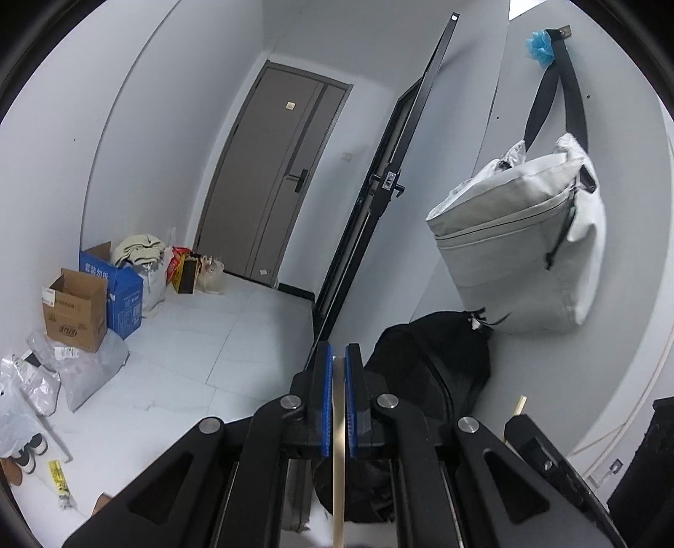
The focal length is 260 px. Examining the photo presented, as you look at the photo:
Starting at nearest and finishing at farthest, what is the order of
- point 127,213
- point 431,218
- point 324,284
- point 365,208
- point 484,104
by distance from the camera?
1. point 431,218
2. point 484,104
3. point 127,213
4. point 365,208
5. point 324,284

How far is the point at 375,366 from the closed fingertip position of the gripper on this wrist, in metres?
0.352

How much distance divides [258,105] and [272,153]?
1.619 ft

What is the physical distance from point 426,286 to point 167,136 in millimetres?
1560

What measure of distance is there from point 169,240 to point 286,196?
3.405 feet

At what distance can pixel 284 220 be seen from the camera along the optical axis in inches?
85.25

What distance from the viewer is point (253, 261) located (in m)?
2.253

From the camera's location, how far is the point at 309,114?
1883mm

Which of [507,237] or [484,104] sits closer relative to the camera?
[507,237]

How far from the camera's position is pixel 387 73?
5.858 ft

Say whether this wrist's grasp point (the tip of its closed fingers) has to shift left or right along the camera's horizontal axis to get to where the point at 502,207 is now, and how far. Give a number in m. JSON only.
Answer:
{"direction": "right", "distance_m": 0.160}

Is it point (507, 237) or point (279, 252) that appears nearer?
point (507, 237)

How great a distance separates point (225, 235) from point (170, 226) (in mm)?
574

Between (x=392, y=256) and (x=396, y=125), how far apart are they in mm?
1408

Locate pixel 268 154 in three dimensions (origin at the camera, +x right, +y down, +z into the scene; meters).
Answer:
(-0.573, -1.144, 1.962)

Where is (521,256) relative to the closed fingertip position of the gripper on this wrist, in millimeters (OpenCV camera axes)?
(196, -68, 92)

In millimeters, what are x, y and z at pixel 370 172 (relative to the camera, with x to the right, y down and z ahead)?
(272, -918, 1900)

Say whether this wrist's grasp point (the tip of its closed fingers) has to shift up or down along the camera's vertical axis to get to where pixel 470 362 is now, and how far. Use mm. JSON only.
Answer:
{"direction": "down", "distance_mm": 74}

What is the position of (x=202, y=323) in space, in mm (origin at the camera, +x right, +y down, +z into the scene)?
(-765, 202, 1343)

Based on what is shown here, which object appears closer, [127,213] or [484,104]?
[484,104]

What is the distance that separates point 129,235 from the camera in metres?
1.099

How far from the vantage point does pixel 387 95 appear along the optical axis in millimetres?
1867

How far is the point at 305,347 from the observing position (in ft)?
5.171

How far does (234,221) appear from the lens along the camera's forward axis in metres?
2.109

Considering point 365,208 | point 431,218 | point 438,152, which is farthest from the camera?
point 365,208

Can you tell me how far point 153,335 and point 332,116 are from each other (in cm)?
211.9

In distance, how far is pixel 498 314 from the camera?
0.285 meters
